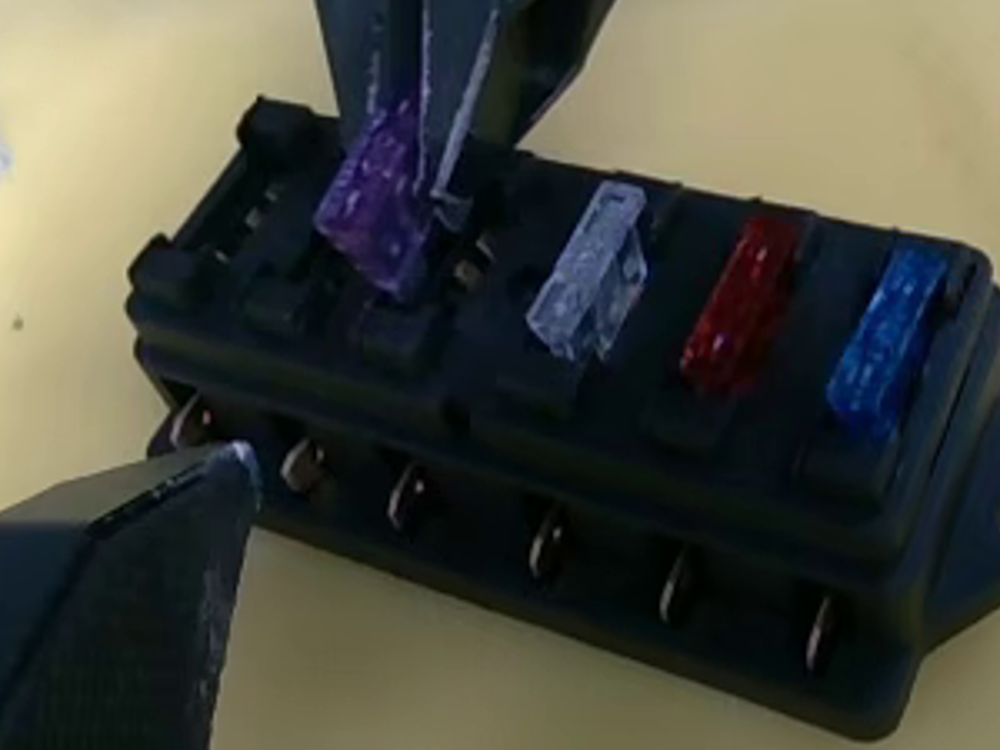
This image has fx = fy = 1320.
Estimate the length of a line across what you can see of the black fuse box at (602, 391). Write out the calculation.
Actual size ≈ 5.0 cm
Opposite edges: (522, 619), (675, 189)
Size in the image = sqrt((675 - 522)^2 + (619 - 189)^2) = 456 px
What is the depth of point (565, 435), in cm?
13.1
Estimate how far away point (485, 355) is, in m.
0.136
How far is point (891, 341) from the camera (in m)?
0.126
